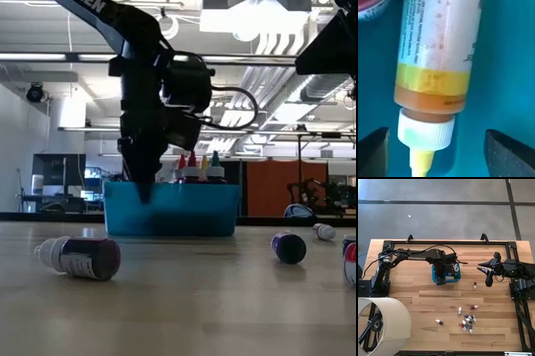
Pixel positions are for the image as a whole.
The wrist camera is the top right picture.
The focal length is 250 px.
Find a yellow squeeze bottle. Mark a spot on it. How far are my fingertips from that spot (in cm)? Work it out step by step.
Where the fingertips would meet: at (442, 141), depth ≈ 11.0 cm
Yellow squeeze bottle: at (441, 34), depth ≈ 9.5 cm
Ahead = object depth - fingertip depth = 9.5 - 11.0 = -1.5 cm
Right of the fingertips ≈ -0.2 cm
Down from the fingertips ≈ -4.3 cm
Straight-line distance = √(ahead² + right² + down²) = √((-1.5)² + (-0.2)² + (-4.3)²) = 4.6 cm
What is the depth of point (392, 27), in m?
0.117
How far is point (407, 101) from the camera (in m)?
0.105
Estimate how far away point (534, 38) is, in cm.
12.9
